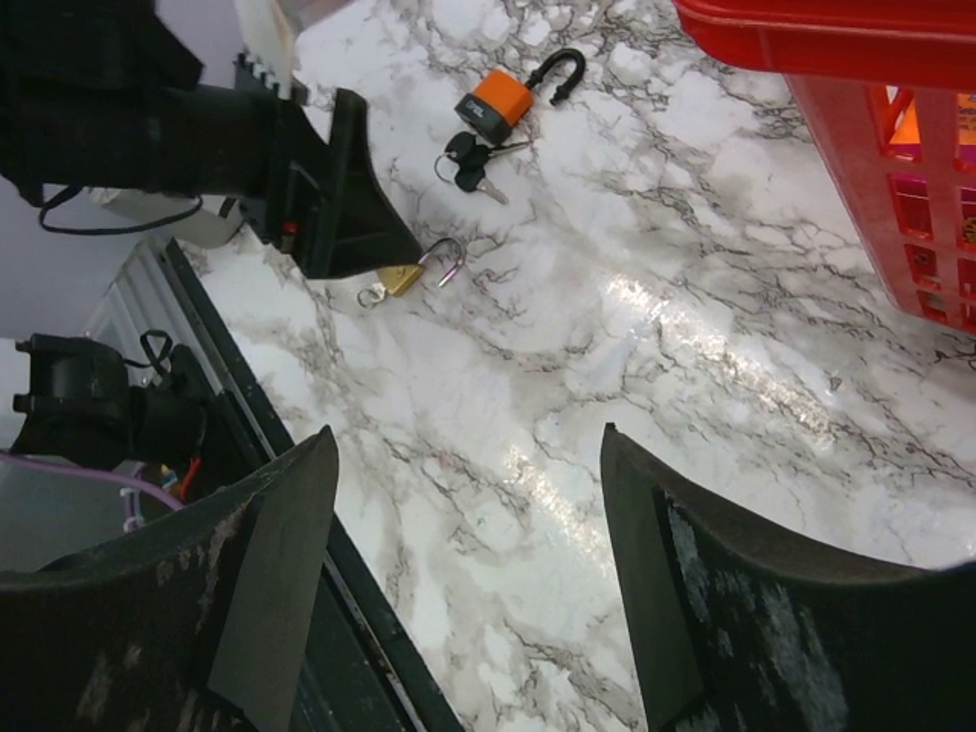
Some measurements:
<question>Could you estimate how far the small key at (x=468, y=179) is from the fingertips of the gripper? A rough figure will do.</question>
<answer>From the fingertips, the distance to the small key at (x=468, y=179) comes to 33 cm.</answer>
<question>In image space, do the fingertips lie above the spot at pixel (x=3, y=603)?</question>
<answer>Yes.</answer>
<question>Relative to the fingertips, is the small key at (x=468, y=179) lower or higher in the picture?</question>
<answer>The small key at (x=468, y=179) is higher in the picture.</answer>
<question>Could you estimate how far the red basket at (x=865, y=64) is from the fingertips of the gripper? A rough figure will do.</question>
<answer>From the fingertips, the distance to the red basket comes to 11 cm.</answer>
